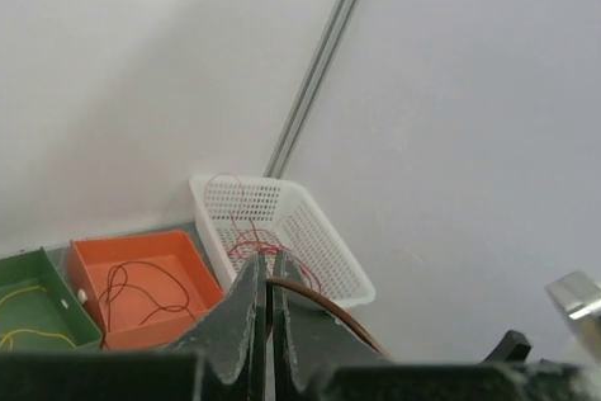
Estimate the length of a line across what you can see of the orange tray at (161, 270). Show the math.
Real span ≈ 20.6 cm
Opposite edges: (88, 296), (217, 283)
Span in pixels = √((217 - 88)² + (296 - 283)²) = 130 px
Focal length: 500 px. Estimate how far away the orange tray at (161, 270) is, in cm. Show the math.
Distance = focal length · real span / span in pixels = 500 · 20.6 / 130 = 79.2 cm
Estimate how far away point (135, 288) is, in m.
0.81
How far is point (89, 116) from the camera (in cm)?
73.7
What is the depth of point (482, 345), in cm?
81.9
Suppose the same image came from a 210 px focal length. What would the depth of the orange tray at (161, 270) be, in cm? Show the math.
Distance = focal length · real span / span in pixels = 210 · 20.6 / 130 = 33.3 cm
